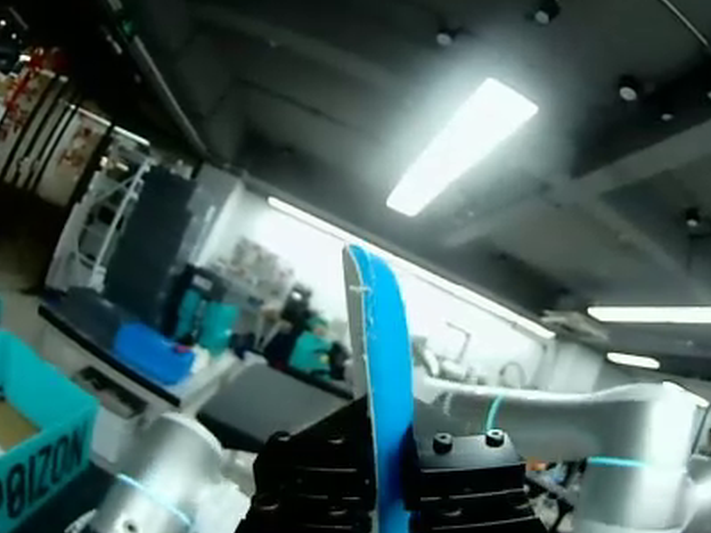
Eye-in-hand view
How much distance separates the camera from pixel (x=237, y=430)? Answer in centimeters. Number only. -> 119.9
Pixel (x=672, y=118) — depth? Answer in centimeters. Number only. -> 139.6
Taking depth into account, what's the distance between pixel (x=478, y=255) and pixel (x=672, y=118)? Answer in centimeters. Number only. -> 343.8
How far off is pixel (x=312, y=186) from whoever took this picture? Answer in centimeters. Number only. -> 484.6
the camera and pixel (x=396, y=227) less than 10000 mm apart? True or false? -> True
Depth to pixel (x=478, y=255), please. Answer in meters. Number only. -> 4.763
